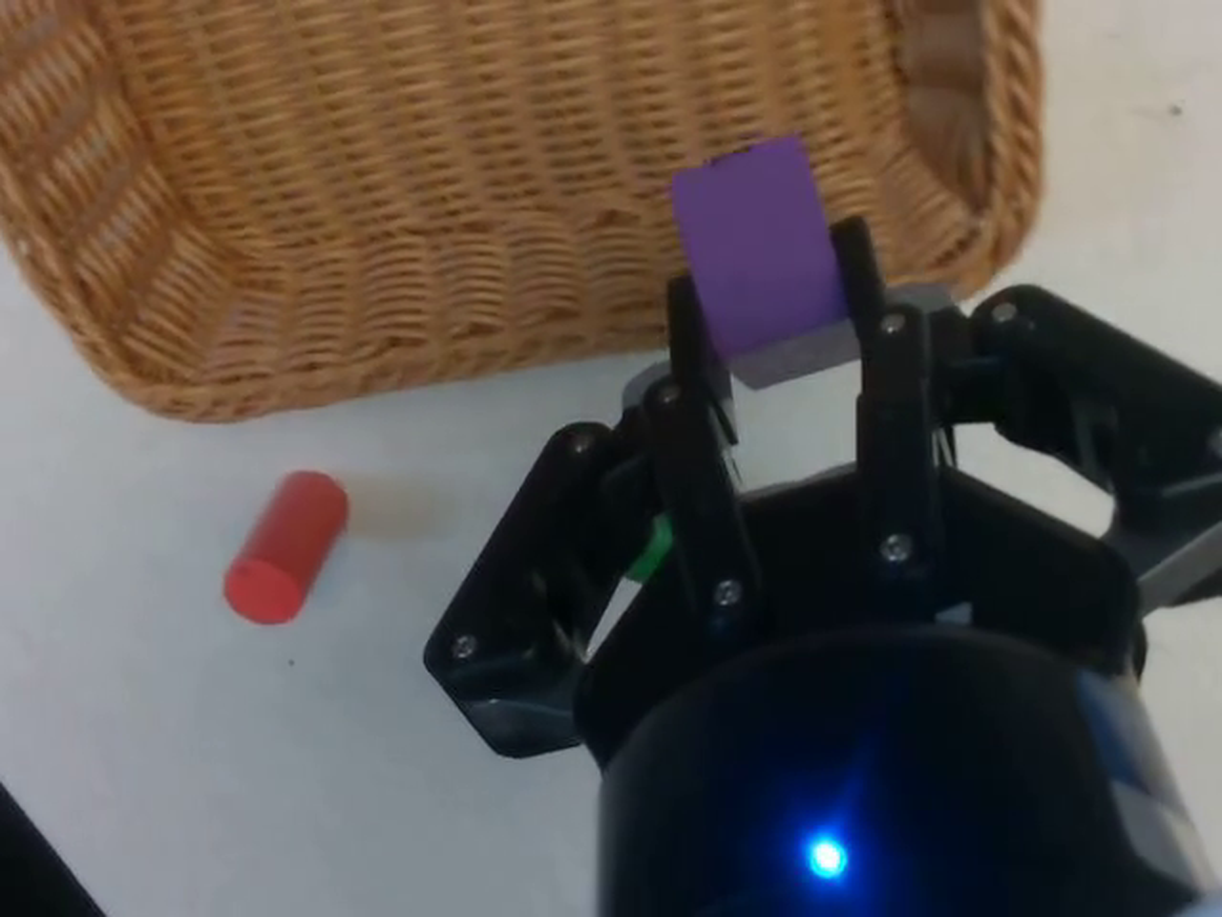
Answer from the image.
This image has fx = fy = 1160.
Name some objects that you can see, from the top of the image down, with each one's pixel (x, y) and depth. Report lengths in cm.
wicker basket: [231, 209]; 39.4 cm
red cylinder: [283, 554]; 42.2 cm

